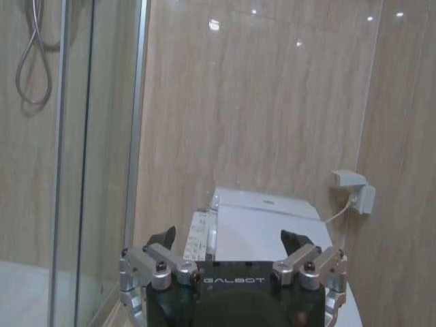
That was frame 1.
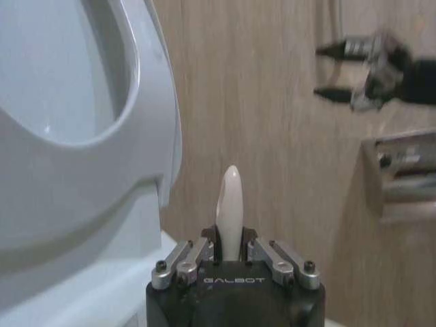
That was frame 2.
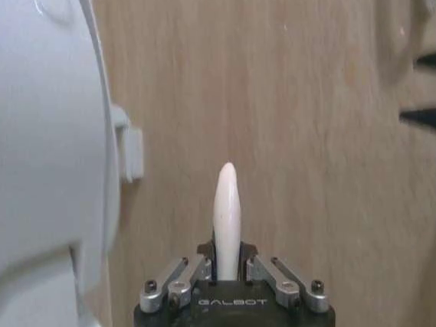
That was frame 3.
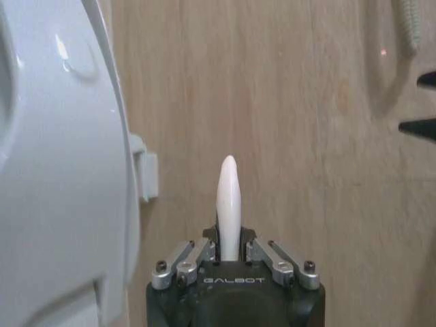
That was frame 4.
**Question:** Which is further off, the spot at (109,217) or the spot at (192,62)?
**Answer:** the spot at (192,62)

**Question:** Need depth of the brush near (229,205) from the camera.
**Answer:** 19.1 centimetres

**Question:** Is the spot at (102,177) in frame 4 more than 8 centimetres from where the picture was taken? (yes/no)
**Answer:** yes

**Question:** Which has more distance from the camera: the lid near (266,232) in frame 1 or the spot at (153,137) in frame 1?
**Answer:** the spot at (153,137) in frame 1

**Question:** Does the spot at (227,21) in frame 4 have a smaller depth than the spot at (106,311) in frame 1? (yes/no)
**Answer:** yes

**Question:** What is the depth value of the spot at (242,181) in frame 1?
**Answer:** 104.5 centimetres

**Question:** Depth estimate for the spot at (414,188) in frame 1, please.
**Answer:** 74.0 centimetres

